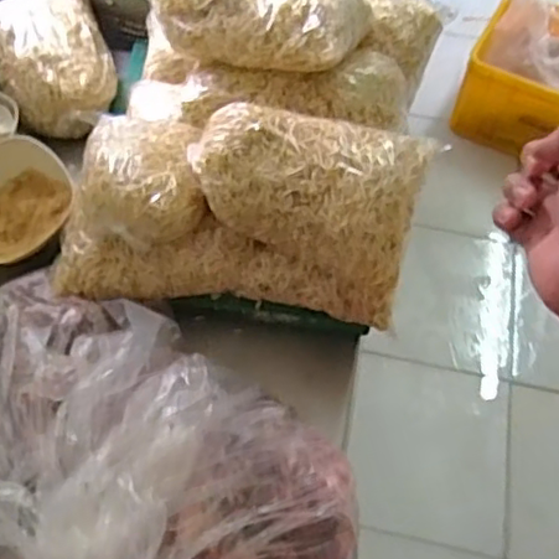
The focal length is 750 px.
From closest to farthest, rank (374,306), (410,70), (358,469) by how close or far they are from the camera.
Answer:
(374,306), (410,70), (358,469)

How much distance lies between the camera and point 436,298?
71.45 inches

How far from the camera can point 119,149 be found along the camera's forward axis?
0.71m

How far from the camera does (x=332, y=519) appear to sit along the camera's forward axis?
2.124 ft

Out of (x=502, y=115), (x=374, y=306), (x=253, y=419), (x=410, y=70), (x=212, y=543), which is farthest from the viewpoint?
(x=502, y=115)

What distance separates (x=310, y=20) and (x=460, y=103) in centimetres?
144.1

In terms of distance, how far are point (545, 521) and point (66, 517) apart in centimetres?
124.1

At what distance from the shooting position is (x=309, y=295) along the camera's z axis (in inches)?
29.34

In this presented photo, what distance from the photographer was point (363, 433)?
178.2 cm

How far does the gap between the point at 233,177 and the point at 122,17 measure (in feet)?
1.46

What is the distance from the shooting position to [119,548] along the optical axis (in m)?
0.50

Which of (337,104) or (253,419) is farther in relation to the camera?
(337,104)

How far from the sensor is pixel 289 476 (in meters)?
0.66

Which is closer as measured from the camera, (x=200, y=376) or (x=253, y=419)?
(x=200, y=376)

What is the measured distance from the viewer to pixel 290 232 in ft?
2.27

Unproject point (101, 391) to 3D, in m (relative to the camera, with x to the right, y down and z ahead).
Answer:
(-0.133, 0.083, 0.557)

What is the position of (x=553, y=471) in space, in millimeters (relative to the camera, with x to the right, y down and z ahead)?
(539, 378, 1510)

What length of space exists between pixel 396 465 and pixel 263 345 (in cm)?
103.8

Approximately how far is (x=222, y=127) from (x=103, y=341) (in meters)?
0.23

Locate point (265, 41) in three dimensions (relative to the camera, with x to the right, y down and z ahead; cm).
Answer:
(-1.4, -23.2, 72.5)

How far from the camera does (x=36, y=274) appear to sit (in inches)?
29.86

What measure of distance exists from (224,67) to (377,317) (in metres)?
0.30

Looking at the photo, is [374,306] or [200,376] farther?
[374,306]
